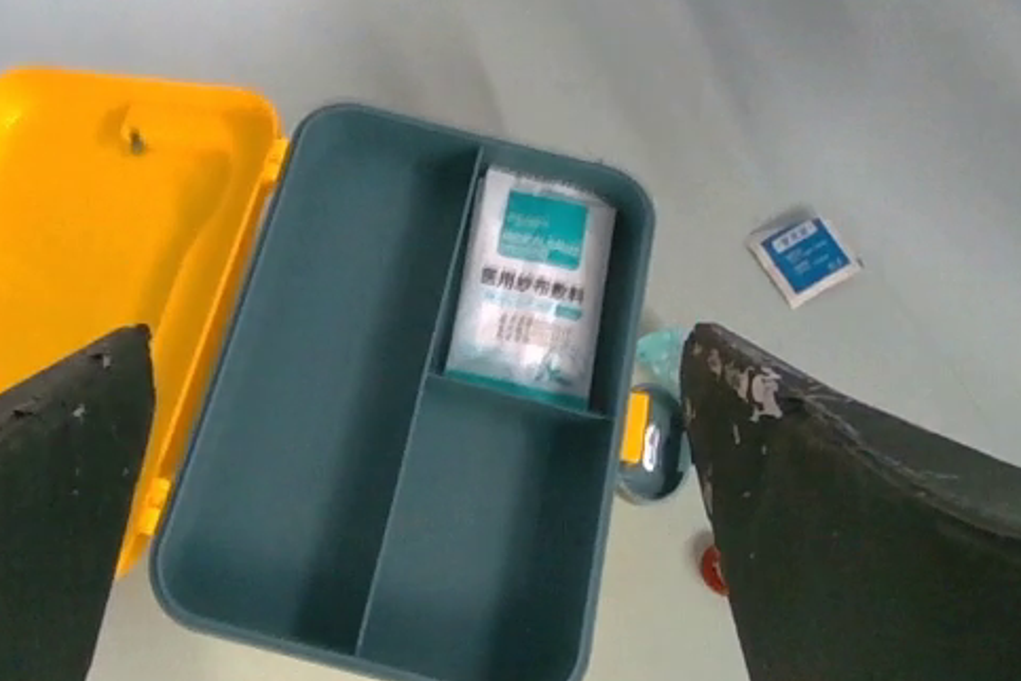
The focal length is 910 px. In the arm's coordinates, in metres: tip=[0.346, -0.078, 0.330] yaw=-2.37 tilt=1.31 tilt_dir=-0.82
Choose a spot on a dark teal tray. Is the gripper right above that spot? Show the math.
Dark teal tray: at (387, 517)
Where the gripper would land: (385, 518)
Offset right in the picture ≈ 0.001 m
Offset up in the picture ≈ 0.001 m
Picture right, in the arm's axes = (cos(yaw), sin(yaw)) = (cos(-2.37), sin(-2.37)) = (-0.717, -0.697)
Picture up, in the arm's axes = (-sin(yaw), cos(yaw)) = (0.697, -0.717)
Move = offset right × picture right + offset up × picture up = 0.001 × (-0.717, -0.697) + 0.001 × (0.697, -0.717) = (0.000, -0.001) m
New position = tip + move = (0.346, -0.078) + (0.000, -0.001) = (0.346, -0.079) m
Length of the move = √(0.000² + (-0.001)²) = 0.001 m
Lined up (within 0.02 m)? 0.001 < 0.02, so yes
